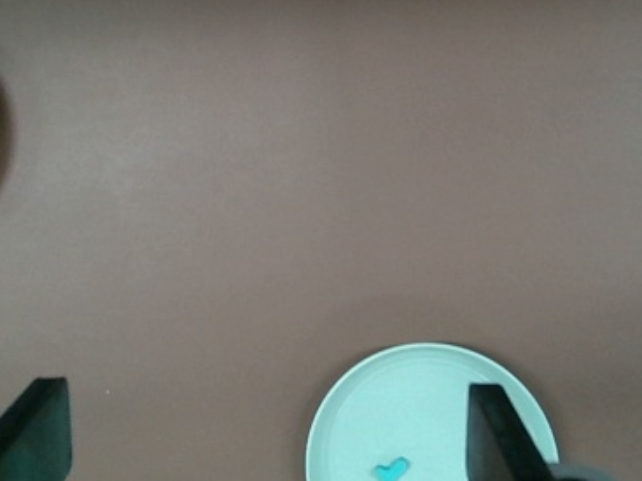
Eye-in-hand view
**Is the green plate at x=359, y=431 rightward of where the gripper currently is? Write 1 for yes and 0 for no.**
1

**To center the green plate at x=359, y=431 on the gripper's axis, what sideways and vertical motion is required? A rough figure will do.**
The in-plane displacement from the gripper axis to the green plate at x=359, y=431 amounts to 5 cm right and 21 cm down.

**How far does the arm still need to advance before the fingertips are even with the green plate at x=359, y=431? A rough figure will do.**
Along the tool axis, the green plate at x=359, y=431 sits beyond the tool tip by 37 cm.

